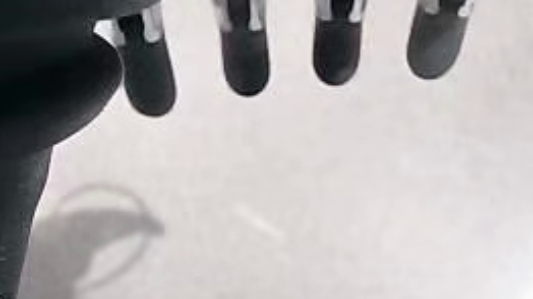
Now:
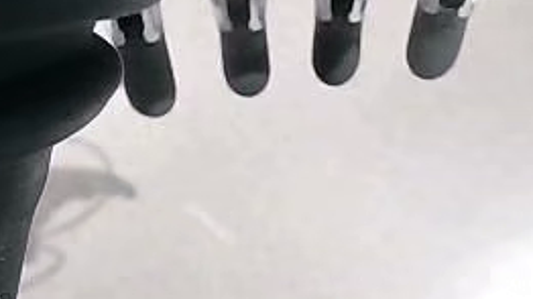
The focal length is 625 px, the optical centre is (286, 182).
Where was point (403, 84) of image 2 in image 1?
[472, 69]
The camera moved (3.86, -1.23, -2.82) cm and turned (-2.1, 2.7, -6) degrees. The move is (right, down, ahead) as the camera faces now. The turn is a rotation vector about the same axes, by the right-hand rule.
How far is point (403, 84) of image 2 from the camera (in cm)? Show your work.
In image 1: (472, 69)
Lens distortion: small
Corrected for the turn = (472, 69) rotated by (2.1, -2.7, 6) degrees = (453, 65)
Shift in x = 453 - 403 = 50 px
Pixels from centre = 453 - 286 = 167 px
Depth = (focal length * move right - pixels from centre * move ahead) / shift = (625 * 3.86 - 167 * (-2.82)) / 50 = (2412.5 - (-470.94)) / 50 = 2883.44 / 50 = 57.7 cm
